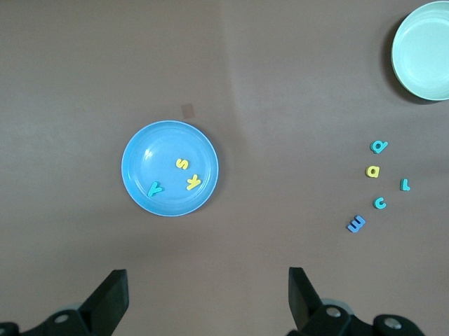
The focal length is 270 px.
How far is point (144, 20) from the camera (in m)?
0.55
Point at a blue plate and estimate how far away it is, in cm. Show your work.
Position in the image: (151, 155)
Opposite edges: (121, 168), (219, 168)
Apparent span = 219 - 121 = 98 px
Actual span ≈ 19.9 cm
Depth = focal length · actual span / apparent span = 270 · 19.9 / 98 = 54.8 cm
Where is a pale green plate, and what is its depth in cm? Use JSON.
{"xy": [424, 49], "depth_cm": 56.4}
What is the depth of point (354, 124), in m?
0.58
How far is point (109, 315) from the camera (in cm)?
12.7
